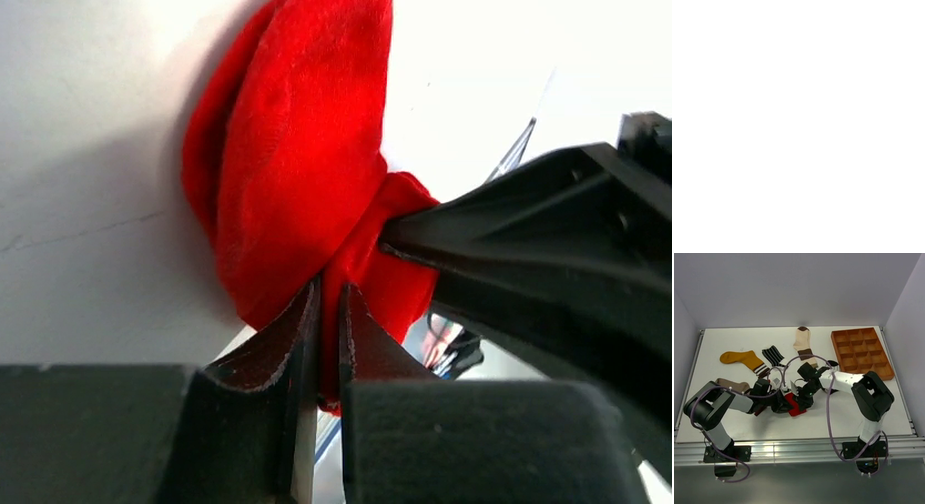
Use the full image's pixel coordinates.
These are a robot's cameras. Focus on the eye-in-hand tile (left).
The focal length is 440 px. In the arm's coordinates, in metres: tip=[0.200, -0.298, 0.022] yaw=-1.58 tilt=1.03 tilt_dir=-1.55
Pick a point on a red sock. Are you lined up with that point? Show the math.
Red sock: pixel (298, 160)
Spot straight below the gripper: (332, 291)
Gap right in the image ≈ 0.001 m
Gap up in the image ≈ 0.052 m
Image right, in the arm's axes = (cos(yaw), sin(yaw)) = (cos(-1.58), sin(-1.58)) = (-0.009, -1.000)
Image up, in the arm's axes = (-sin(yaw), cos(yaw)) = (1.000, -0.009)
Move = gap right × image right + gap up × image up = 0.001 × (-0.009, -1.000) + 0.052 × (1.000, -0.009) = (0.052, -0.001) m
New position = tip + move = (0.200, -0.298) + (0.052, -0.001) = (0.252, -0.299) m
Length of the move = √(0.052² + (-0.001)²) = 0.052 m
Lined up (within 0.02 m)? 0.052 ≥ 0.02, so no
